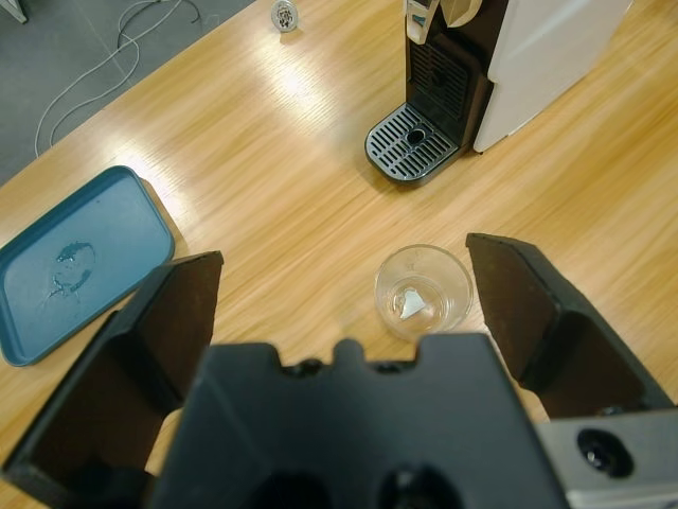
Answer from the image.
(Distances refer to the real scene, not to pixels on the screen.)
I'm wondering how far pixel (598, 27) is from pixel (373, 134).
22.2 cm

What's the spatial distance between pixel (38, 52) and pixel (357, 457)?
282.9 cm

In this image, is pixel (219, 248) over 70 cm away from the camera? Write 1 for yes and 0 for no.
0

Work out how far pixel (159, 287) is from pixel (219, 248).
29.6 cm

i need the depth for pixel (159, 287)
8.4 cm

